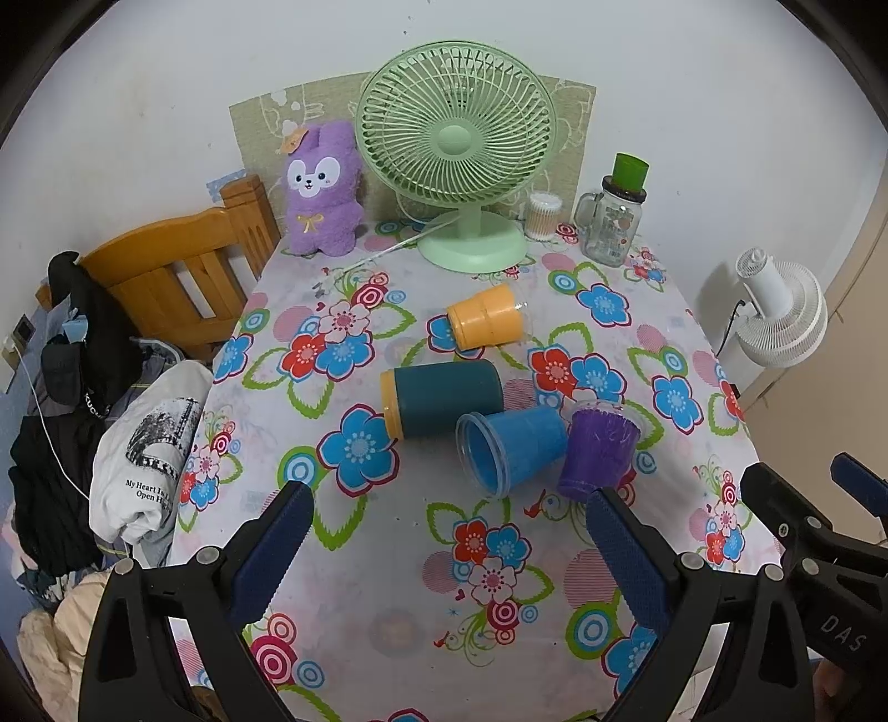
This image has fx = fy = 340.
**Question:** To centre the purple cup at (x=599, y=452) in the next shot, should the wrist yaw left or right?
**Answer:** right

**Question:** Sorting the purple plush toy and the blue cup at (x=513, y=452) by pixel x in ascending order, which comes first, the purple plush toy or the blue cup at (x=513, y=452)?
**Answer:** the purple plush toy

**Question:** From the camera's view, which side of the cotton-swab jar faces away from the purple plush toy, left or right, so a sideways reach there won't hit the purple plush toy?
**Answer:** right

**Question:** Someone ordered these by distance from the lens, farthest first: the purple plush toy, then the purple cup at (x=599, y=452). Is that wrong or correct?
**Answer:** correct

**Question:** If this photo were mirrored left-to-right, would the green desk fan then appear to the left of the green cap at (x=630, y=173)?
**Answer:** no

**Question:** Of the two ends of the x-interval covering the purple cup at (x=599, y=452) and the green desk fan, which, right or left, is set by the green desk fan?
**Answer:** left

